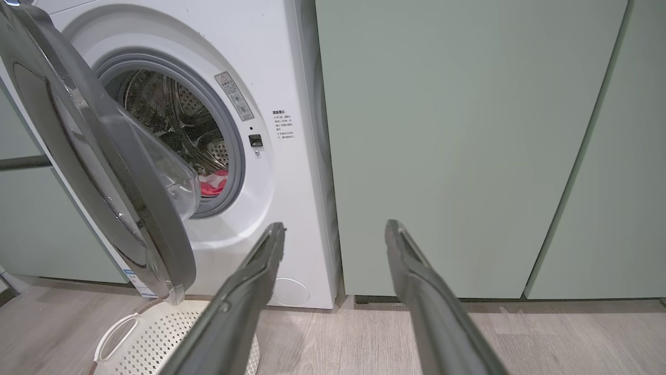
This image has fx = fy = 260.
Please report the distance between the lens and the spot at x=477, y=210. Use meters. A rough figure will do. Roughly 0.48m
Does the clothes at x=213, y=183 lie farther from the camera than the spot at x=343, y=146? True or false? True
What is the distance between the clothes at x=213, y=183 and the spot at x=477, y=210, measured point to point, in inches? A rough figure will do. Roughly 25in
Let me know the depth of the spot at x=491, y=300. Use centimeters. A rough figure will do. Roughly 66cm
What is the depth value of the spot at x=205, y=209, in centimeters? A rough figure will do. Roughly 57cm
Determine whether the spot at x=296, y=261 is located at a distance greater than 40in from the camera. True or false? False
